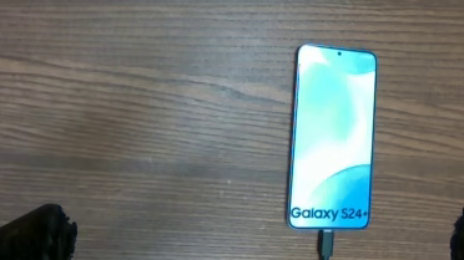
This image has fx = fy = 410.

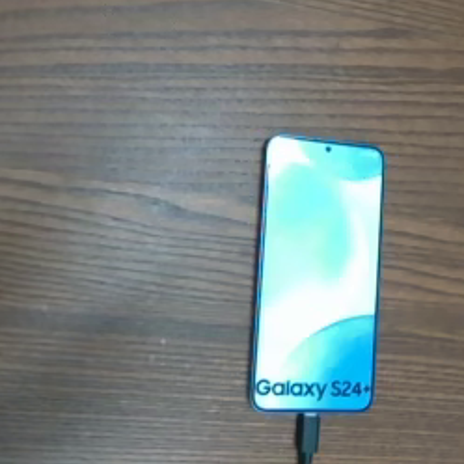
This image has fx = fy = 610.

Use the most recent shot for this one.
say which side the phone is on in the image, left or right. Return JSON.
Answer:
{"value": "right"}
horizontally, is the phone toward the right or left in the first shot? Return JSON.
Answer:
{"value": "right"}
